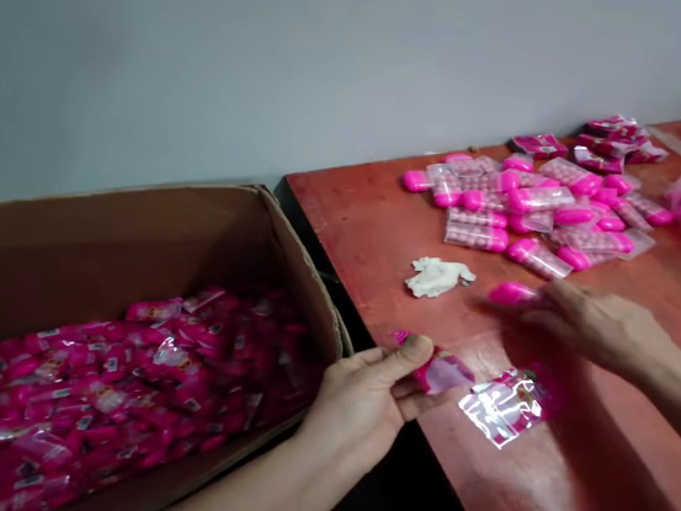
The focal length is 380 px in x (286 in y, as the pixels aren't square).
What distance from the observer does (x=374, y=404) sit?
0.249m

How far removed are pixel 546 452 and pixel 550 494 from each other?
0.114 feet

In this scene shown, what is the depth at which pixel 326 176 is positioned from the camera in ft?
1.595

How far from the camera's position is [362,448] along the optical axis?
0.780 ft

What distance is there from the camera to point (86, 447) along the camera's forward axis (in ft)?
2.025

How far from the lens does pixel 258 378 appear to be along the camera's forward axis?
65.8 cm

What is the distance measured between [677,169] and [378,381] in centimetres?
65.4

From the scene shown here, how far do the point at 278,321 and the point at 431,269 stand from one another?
355 millimetres

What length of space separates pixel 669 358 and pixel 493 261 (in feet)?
0.632

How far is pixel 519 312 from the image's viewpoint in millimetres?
358

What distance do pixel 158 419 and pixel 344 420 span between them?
1.677 ft

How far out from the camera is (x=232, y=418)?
62.4cm

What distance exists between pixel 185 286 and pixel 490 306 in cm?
52.7

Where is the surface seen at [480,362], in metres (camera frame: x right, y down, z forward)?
(0.126, 0.126, 0.334)

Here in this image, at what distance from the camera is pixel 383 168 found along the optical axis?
0.501 m

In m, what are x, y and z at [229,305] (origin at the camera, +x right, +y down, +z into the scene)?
(-0.185, 0.111, 0.677)

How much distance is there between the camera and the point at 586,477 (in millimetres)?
279

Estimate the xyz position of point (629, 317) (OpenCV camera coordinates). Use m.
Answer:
(0.222, 0.063, 0.274)
